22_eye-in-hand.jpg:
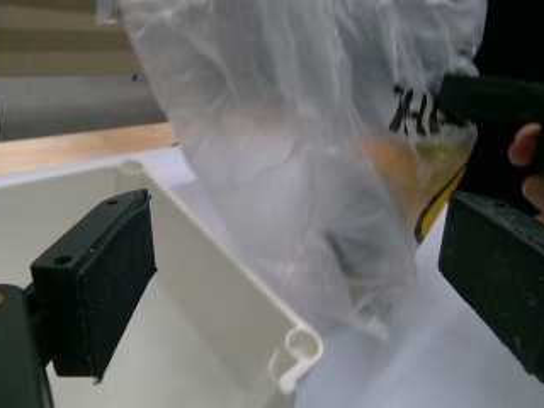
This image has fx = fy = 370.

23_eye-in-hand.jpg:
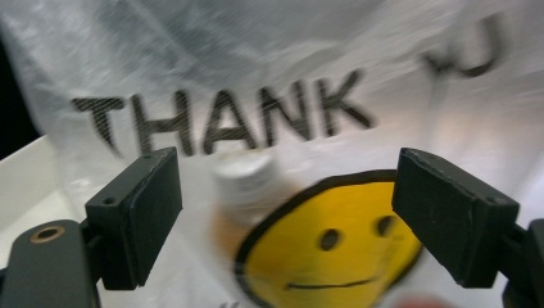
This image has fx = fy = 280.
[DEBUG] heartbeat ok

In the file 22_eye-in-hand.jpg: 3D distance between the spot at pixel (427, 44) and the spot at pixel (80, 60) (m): 1.493
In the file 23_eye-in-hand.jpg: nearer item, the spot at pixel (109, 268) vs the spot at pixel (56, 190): spot at pixel (109, 268)
